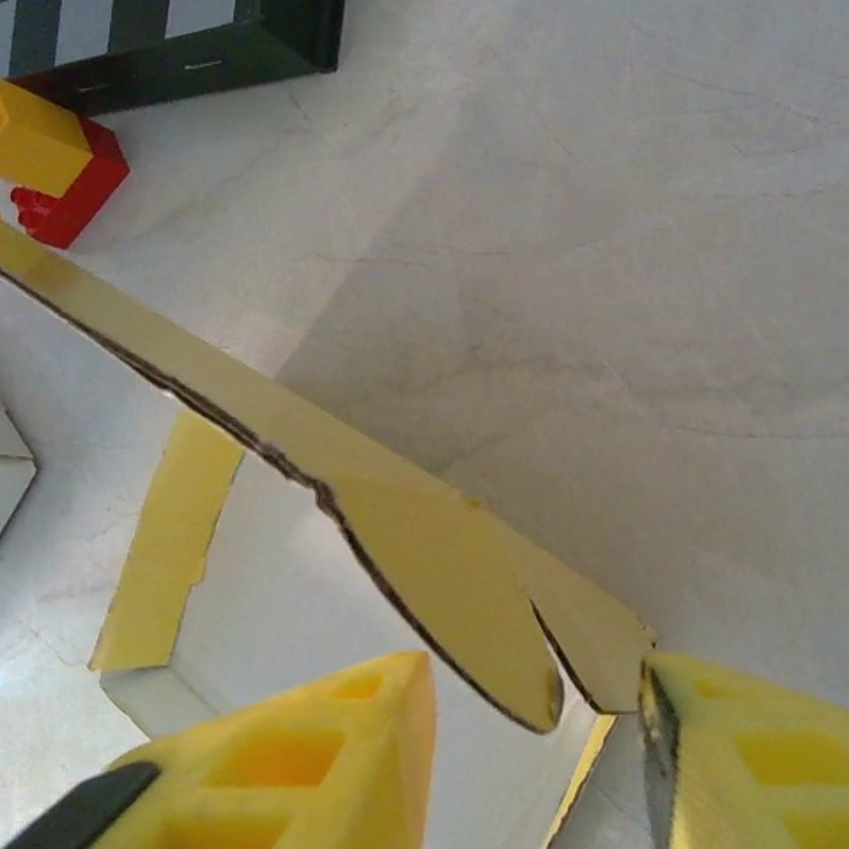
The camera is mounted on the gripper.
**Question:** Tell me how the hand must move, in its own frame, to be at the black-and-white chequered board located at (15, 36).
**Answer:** 25.5 centimetres left / 9.5 centimetres up / 32.3 centimetres forward

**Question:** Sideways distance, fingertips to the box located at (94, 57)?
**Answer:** 19.8 centimetres left

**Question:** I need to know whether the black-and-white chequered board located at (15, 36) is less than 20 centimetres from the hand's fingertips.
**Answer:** no

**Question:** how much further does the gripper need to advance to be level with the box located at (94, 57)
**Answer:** 28.5 centimetres

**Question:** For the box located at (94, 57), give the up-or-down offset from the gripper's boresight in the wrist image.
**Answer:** 8.5 centimetres up

